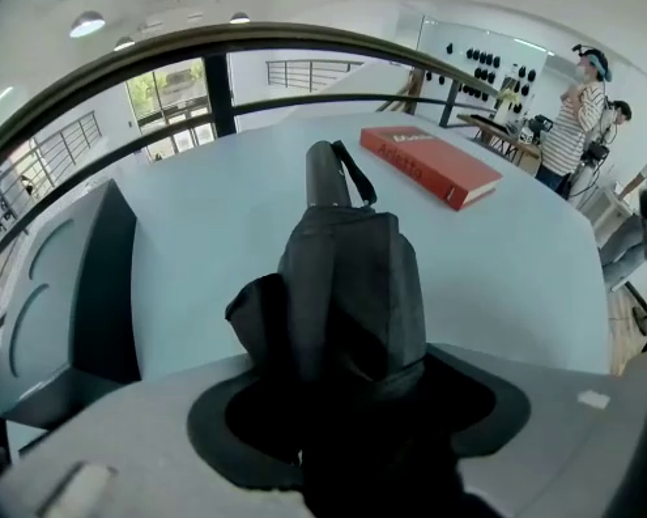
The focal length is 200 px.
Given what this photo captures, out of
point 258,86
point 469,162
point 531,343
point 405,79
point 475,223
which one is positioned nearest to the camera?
point 531,343

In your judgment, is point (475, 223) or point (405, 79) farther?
point (405, 79)

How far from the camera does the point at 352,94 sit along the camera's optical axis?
2.083 feet

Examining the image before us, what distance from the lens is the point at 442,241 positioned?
0.685 ft

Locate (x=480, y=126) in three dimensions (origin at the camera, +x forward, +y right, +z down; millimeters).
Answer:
(879, 993, -879)

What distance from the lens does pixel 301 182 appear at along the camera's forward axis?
279 mm

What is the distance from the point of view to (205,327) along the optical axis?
0.502 ft

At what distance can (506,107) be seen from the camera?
1.035 metres

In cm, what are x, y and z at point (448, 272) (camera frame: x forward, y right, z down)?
(18.2, 13.1, 1.6)

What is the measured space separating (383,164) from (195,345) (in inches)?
14.46

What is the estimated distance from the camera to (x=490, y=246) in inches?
8.01

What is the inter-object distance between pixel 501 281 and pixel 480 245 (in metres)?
0.057

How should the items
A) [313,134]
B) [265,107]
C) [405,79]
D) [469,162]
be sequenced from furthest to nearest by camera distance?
[405,79] → [265,107] → [313,134] → [469,162]

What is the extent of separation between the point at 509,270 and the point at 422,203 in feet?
0.488

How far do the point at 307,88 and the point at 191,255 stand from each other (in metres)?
5.909

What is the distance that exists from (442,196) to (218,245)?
0.308m

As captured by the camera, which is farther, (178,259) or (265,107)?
(265,107)

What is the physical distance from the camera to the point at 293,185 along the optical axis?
275 mm

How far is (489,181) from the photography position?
0.248 metres

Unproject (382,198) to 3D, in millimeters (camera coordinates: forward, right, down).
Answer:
(258, 80, -85)

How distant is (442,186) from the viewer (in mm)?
251

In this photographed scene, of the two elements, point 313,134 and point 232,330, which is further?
point 313,134

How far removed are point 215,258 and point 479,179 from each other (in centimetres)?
38.7
